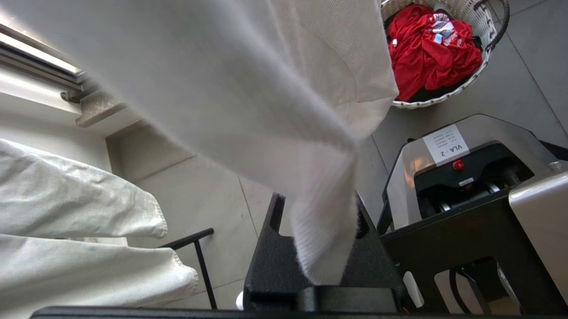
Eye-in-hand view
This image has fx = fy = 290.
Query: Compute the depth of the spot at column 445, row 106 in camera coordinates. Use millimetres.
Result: 1130
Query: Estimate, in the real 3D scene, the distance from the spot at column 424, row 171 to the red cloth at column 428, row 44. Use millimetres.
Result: 376
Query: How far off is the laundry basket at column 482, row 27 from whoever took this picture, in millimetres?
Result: 825
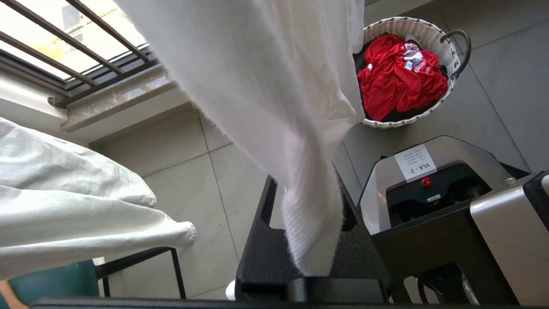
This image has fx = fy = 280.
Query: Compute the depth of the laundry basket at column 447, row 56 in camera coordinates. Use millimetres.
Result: 880
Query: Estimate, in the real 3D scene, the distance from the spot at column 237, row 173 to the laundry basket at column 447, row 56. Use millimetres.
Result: 955
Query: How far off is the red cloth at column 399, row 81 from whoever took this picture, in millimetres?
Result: 875
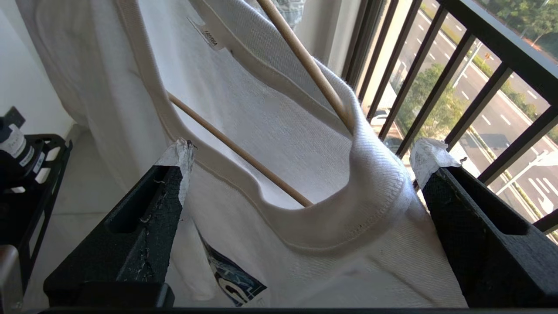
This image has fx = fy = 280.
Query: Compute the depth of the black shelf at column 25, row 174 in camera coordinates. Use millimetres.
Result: 411
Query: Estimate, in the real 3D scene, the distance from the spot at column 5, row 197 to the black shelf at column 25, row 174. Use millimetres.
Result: 38
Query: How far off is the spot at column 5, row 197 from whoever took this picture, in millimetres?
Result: 398
